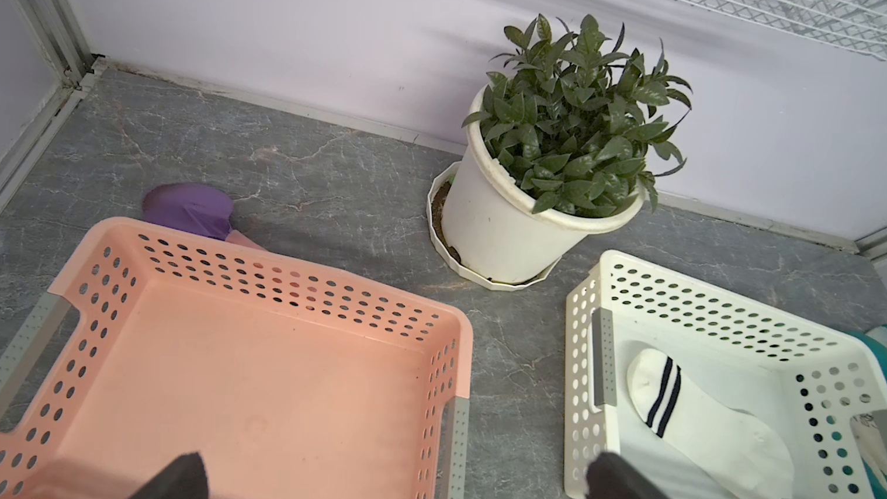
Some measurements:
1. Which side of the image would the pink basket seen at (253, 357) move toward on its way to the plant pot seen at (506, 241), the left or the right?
Right
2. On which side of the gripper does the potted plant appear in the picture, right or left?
Right
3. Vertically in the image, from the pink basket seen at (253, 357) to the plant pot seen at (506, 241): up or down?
Up
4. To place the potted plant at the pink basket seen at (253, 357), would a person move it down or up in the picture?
Down
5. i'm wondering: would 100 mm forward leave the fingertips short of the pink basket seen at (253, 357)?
Yes
